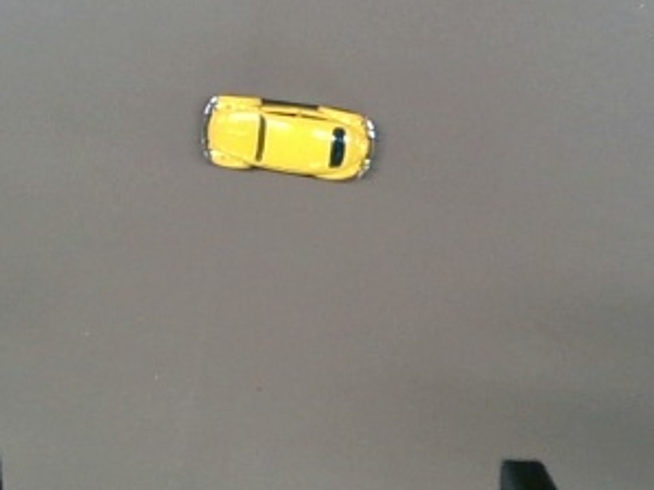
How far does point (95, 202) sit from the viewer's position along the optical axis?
1.924ft

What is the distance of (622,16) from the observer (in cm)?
54.1

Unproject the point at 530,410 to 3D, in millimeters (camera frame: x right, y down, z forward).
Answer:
(142, 115, 607)

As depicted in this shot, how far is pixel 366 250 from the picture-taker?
58.6 cm

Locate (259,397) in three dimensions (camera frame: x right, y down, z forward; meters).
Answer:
(-0.049, 0.107, 0.615)

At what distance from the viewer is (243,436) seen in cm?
62.2

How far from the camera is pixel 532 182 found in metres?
0.570

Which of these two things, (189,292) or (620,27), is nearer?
(620,27)

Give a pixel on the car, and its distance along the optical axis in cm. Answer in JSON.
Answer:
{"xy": [289, 141], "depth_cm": 53.2}

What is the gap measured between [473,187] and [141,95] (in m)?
0.234

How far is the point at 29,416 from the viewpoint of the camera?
24.64 inches

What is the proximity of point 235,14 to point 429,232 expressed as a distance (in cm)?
19.7

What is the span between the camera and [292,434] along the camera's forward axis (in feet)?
2.034

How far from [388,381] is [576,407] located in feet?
0.434

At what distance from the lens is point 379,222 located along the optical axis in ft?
1.906

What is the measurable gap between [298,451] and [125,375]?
0.445 ft

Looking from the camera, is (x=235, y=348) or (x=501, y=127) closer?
(x=501, y=127)
